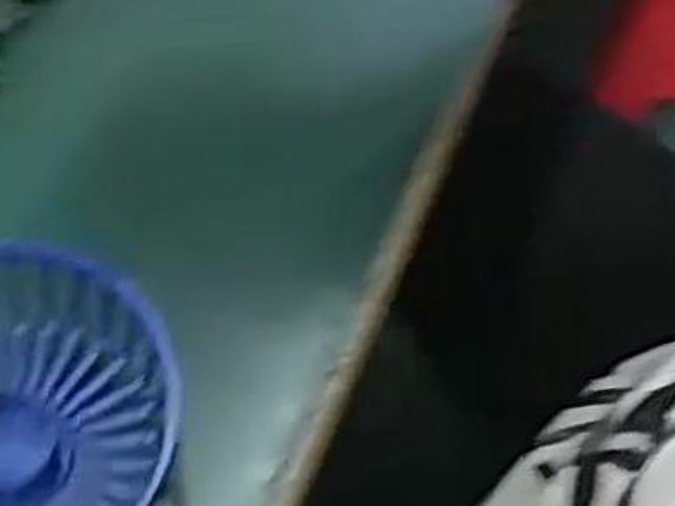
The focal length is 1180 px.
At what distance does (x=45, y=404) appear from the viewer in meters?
0.306

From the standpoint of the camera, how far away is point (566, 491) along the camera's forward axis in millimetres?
388

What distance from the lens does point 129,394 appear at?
311mm

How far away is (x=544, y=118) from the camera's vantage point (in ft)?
2.079

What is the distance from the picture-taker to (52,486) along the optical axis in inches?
11.67

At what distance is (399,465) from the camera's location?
2.137 ft

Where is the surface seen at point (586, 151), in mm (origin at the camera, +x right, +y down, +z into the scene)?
(130, -54, 636)

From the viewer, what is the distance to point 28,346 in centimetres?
31.0

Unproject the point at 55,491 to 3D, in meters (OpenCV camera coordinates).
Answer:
(-0.072, 0.061, 0.296)

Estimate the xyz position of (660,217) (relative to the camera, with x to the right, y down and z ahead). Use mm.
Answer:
(166, -19, 634)

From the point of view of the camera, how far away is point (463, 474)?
655 millimetres

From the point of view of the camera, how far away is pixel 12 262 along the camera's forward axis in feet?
0.979
